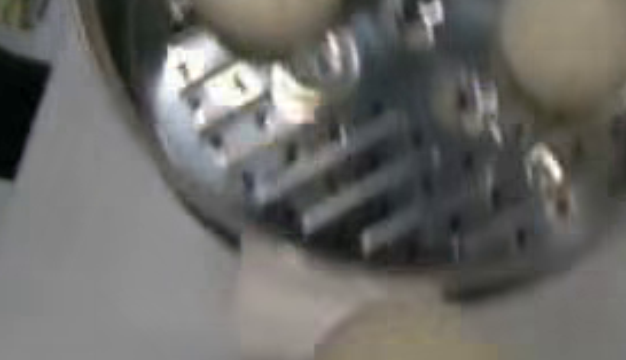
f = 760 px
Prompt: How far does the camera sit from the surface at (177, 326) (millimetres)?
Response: 512 mm

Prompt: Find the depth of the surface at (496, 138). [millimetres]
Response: 376 mm

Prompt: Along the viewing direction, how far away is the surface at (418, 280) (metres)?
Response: 0.296 m

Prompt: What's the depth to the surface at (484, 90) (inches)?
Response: 15.0 in

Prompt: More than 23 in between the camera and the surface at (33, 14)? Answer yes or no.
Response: yes

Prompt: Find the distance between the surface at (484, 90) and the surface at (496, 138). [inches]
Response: 1.0 in

